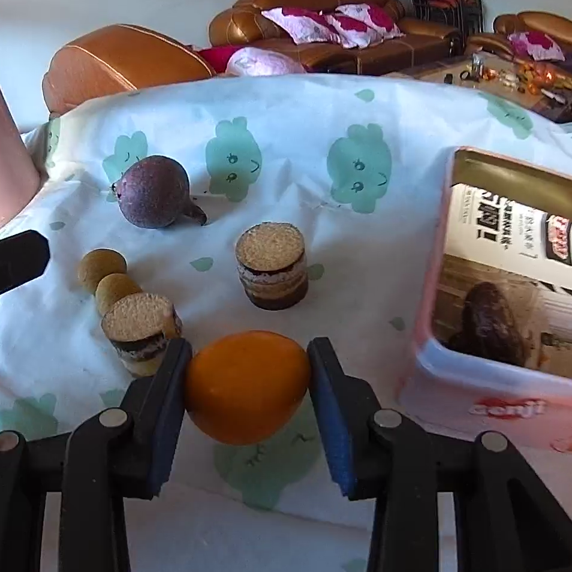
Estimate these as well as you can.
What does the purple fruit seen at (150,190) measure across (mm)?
47 mm, roughly.

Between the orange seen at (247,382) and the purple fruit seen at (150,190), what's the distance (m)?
It's about 0.151 m.

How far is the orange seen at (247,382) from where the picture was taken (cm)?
Looks like 9.8 cm.

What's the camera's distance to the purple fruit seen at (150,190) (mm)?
That's 216 mm.

